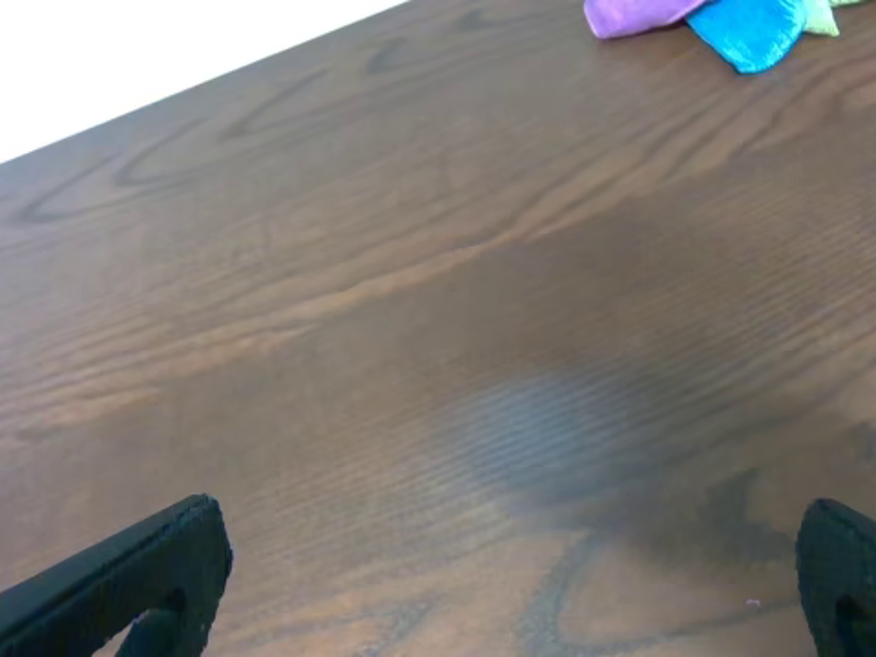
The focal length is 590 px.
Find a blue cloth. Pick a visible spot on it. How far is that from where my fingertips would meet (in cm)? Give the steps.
Where the fingertips would meet: pixel (502, 543), depth ≈ 9.5 cm
Blue cloth: pixel (750, 28), depth ≈ 42.4 cm
Ahead = object depth − fingertip depth = 42.4 − 9.5 = 32.9 cm
Right of the fingertips ≈ 17.9 cm
Down from the fingertips ≈ -25.0 cm
Total distance = √(ahead² + right² + down²) = √(32.9² + 17.9² + (-25.0)²) = 45.0 cm
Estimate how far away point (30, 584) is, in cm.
6.4
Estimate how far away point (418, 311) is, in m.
0.364
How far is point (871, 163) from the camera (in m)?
0.357
